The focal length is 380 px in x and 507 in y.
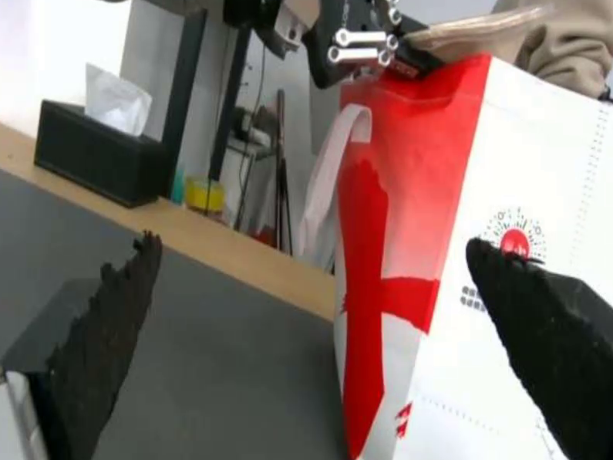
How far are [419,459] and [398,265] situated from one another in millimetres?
119

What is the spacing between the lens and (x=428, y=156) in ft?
0.978

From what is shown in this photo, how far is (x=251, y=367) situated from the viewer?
0.447 meters

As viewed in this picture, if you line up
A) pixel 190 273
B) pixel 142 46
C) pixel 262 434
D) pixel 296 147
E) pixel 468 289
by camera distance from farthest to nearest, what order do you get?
pixel 296 147 → pixel 142 46 → pixel 190 273 → pixel 262 434 → pixel 468 289

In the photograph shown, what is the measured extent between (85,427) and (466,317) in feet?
0.882

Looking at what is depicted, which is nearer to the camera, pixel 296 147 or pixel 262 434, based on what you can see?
pixel 262 434

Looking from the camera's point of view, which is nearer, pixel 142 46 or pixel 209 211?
pixel 142 46

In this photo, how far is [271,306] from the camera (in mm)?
604

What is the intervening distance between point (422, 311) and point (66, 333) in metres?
0.259

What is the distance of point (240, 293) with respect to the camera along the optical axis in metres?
0.586

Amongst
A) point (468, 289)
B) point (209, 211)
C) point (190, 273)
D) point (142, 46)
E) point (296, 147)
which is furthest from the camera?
point (296, 147)

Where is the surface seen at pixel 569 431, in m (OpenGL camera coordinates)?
(0.062, -0.035, -0.089)

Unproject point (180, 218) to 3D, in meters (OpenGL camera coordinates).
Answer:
(-0.266, 0.019, -0.777)

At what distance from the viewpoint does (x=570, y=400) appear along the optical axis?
0.292 feet

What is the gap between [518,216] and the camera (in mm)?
279

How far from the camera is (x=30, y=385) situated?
6.9 centimetres

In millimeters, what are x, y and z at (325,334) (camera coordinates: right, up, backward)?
(31, -126, -600)

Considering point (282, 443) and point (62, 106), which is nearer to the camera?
point (282, 443)

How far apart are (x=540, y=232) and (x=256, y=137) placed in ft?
7.308

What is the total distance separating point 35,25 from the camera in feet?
2.672

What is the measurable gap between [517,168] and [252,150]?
1.959 m

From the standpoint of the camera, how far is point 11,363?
70 millimetres

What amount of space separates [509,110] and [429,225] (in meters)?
0.080
